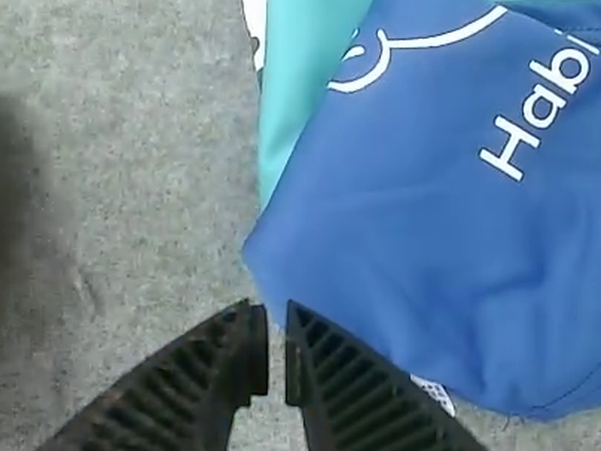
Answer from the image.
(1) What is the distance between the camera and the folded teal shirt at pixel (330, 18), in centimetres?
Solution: Estimated at 25.2 cm.
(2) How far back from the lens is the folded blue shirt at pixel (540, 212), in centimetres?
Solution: Maybe 23.9 cm.
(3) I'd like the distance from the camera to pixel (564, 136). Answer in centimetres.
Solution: Pixel (564, 136) sits about 23.6 cm away.
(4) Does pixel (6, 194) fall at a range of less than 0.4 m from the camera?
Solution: Yes.
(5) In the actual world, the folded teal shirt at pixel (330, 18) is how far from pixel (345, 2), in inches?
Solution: Around 0.3 in, point to point.
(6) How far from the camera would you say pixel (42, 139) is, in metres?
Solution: That's 0.281 m.
